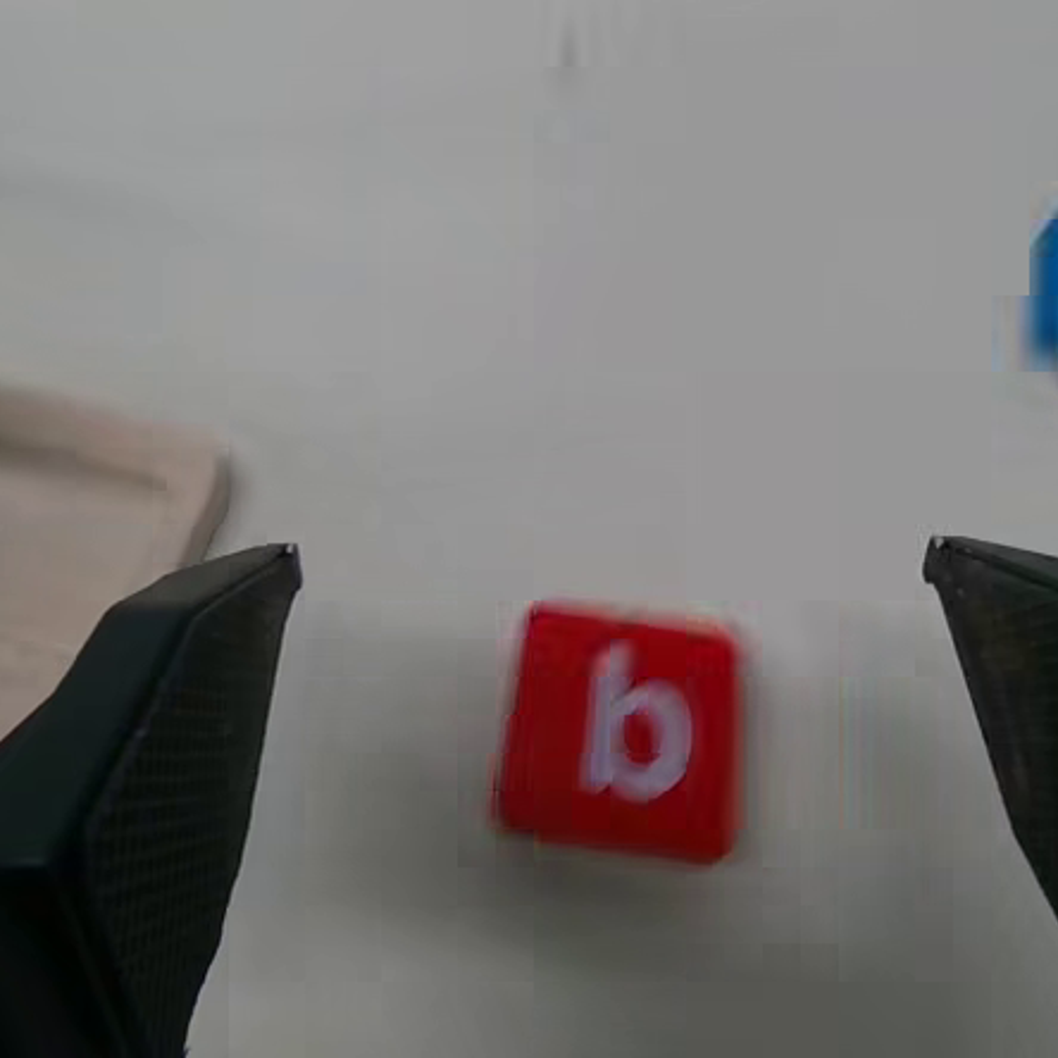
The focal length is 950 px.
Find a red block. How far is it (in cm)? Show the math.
Location: (620, 749)
Endpoints: (609, 849), (642, 620)
Span in pixels = sqrt((642 - 609)^2 + (849 - 620)^2) = 231 px
True span ≈ 3.1 cm
Depth = focal length * true span / span in pixels = 950 * 3.1 / 231 = 12.7 cm
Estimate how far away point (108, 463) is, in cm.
14.8
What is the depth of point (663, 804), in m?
0.122
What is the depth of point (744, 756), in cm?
13.4
